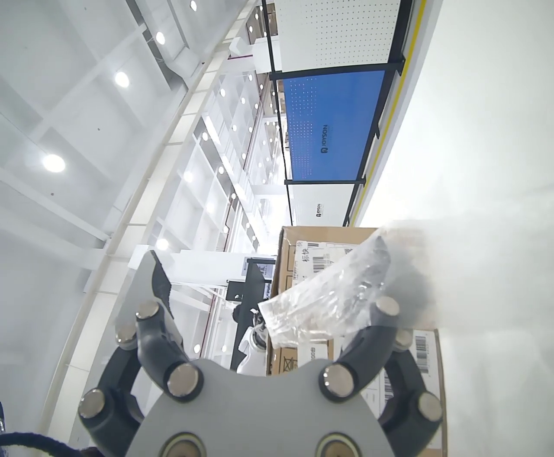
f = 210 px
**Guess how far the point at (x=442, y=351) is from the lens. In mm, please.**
180mm

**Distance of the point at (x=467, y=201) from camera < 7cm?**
No

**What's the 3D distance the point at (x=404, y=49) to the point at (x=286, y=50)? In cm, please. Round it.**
94cm

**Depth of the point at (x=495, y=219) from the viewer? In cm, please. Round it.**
12cm

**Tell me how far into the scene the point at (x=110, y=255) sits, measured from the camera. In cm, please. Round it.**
387cm

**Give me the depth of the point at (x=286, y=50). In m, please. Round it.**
1.70m

